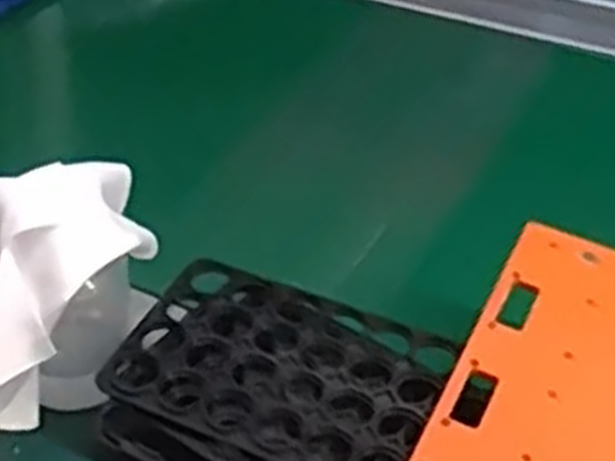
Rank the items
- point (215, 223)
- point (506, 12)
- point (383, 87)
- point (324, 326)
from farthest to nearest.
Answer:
point (506, 12)
point (383, 87)
point (215, 223)
point (324, 326)

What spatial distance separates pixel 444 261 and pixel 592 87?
21.9 centimetres

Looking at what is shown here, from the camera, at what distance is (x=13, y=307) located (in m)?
0.463

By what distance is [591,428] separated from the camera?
45.3cm

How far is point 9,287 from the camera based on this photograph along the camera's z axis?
0.462 metres

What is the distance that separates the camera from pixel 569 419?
455 mm

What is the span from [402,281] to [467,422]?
0.169 m

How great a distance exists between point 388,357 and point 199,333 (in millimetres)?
89

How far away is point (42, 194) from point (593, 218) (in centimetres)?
34.5

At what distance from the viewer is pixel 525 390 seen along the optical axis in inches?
18.26

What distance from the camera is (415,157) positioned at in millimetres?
717

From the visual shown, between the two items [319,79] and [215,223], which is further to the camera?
[319,79]

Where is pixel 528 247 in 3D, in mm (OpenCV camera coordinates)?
(105, 8, 522)

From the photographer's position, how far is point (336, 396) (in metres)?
0.480

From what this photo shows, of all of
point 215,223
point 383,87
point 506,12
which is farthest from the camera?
point 506,12

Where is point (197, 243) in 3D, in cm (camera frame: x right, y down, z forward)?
(-6.3, 0.7, 60.0)

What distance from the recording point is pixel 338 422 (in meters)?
0.468

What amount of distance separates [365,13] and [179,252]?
351mm

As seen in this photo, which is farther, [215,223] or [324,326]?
[215,223]

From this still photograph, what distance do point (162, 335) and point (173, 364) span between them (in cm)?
2.3

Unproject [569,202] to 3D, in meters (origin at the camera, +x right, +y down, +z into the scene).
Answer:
(0.160, -0.018, 0.671)

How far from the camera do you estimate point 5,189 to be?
48.3cm
